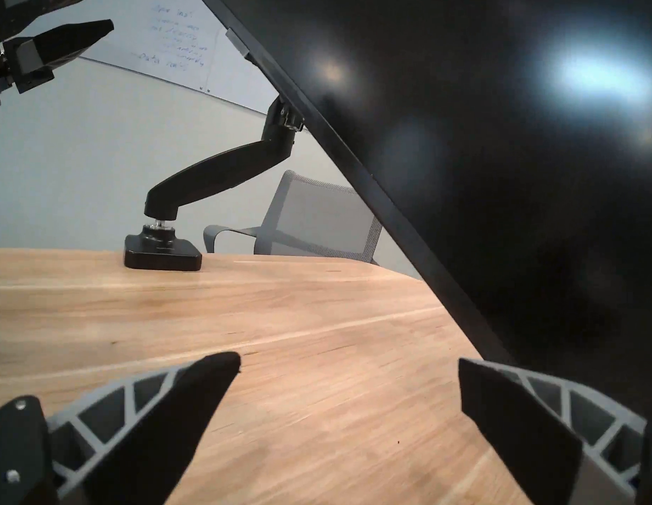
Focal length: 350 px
Input: Farther one, the surface at 276,389 or the surface at 617,428?
Output: surface at 276,389
Input: How far back is the surface at 281,223 relative to the surface at 642,190, as seen by the camera in centimetres? No need to be exact. Leave out the unit.
Output: 123
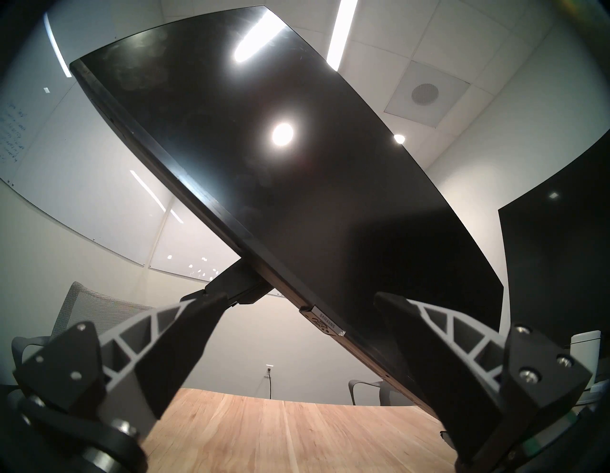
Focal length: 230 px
Input: Farther one, the surface at 368,45 or the surface at 142,268?
Output: surface at 142,268
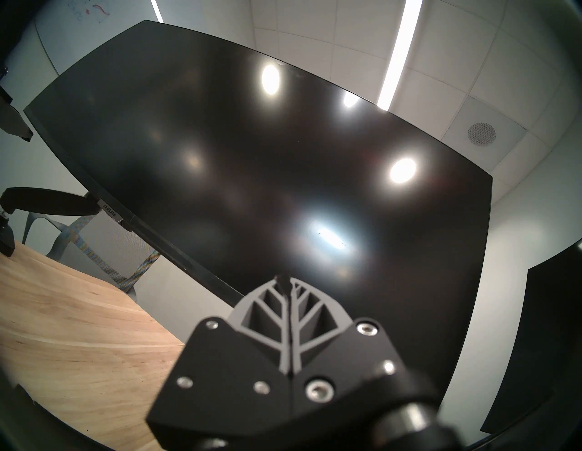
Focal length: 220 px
Input: Farther one, the surface at 97,93 or the surface at 234,172?
Output: surface at 97,93
